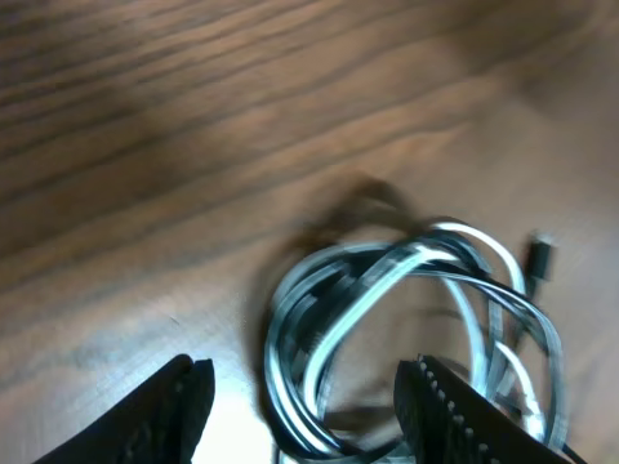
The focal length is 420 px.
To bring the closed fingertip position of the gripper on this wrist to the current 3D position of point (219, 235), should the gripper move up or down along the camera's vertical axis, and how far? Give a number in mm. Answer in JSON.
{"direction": "up", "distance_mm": 33}

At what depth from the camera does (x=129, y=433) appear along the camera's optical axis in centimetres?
6.2

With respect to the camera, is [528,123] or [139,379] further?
[528,123]

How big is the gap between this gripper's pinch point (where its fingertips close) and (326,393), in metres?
0.091

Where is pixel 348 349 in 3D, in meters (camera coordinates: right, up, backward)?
(0.017, -0.052, -0.186)

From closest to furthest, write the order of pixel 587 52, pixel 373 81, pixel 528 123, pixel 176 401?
pixel 176 401, pixel 373 81, pixel 528 123, pixel 587 52

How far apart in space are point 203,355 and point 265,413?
36 millimetres

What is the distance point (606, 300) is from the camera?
282 mm

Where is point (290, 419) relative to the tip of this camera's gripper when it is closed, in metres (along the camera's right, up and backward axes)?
(-0.005, -0.037, -0.063)

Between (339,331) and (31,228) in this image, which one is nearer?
(31,228)

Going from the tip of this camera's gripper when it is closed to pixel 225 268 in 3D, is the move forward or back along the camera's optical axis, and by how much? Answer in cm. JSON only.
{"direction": "forward", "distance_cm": 6.4}

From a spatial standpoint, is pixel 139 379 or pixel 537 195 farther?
pixel 537 195

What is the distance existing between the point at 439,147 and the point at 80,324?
0.174 m

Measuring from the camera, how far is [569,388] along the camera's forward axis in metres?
0.263

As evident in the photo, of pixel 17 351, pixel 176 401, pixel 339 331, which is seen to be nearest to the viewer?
pixel 176 401

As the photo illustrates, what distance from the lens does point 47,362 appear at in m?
0.132

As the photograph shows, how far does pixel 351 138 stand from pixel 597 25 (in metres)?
0.214

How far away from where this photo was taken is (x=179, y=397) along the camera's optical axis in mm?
84

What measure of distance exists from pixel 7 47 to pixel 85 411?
0.119 m

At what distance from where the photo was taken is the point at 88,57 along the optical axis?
0.450 feet

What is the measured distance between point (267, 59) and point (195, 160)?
5.1 centimetres

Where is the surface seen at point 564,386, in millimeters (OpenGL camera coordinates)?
(159, -96, -260)

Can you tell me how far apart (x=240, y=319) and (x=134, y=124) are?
8.1 centimetres

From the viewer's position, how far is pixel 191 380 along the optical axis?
0.303 feet

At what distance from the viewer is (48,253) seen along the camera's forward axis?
0.434 ft

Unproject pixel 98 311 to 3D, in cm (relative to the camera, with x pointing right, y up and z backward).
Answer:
(-7.1, -2.7, -13.9)

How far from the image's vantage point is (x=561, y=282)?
258 millimetres
